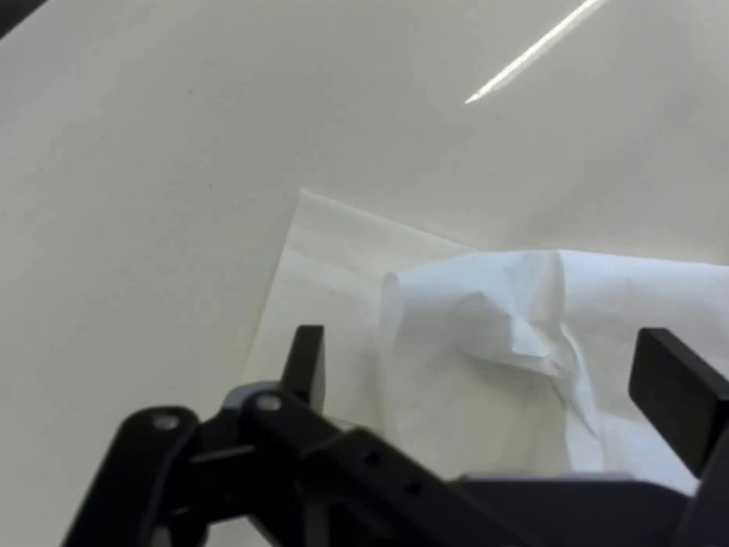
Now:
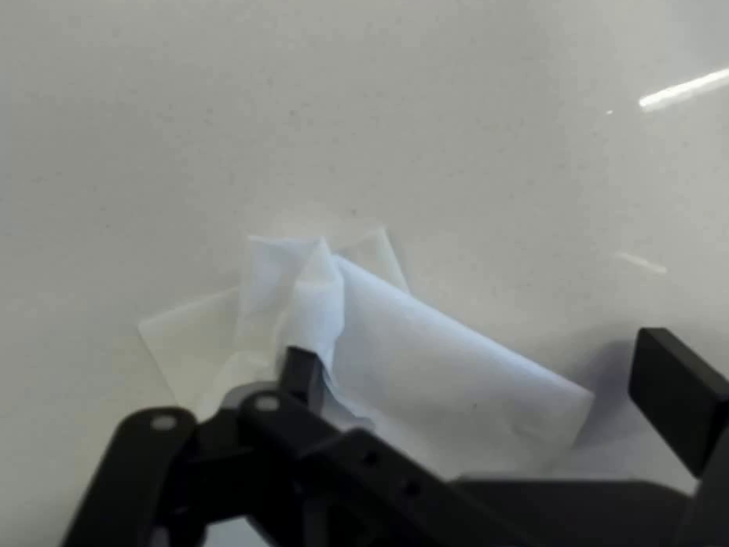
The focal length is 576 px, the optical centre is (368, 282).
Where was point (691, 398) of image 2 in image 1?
on the gripper
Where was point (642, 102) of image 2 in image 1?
out of view
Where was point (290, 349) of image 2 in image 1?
on the gripper
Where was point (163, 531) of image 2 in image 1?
on the gripper
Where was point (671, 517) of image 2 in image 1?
on the gripper
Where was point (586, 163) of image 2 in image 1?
out of view
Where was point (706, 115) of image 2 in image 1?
out of view
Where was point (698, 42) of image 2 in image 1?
out of view
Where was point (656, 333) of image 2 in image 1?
on the gripper
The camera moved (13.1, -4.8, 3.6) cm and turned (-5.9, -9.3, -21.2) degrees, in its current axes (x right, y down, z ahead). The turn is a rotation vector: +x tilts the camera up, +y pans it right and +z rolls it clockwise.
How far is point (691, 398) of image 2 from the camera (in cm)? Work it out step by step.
In image 1: it moves with the camera, so can't triangulate
Estimated depth ≈ 13.1 cm
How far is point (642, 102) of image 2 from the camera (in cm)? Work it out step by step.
In image 1: out of view, so can't triangulate
Estimated depth ≈ 15.2 cm
